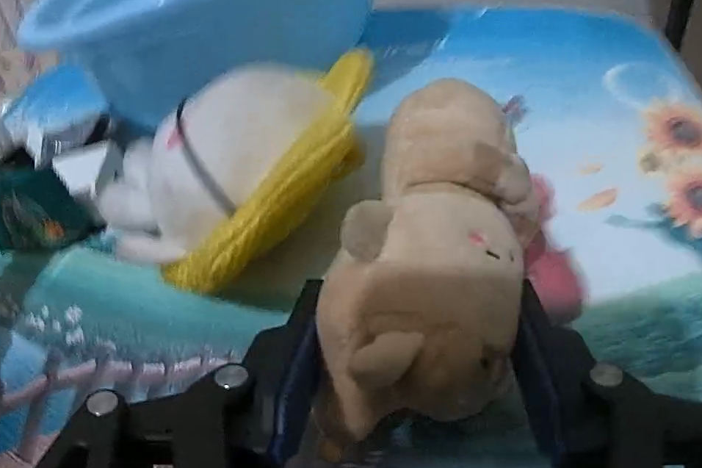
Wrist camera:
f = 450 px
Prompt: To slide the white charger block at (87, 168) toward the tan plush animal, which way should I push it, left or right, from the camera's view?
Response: Right.

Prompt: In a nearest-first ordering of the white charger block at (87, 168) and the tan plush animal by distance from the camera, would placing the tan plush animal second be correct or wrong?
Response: Wrong.

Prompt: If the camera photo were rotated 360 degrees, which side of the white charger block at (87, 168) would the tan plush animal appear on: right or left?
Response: Right.

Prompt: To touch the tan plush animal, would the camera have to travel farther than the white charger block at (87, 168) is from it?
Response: No.

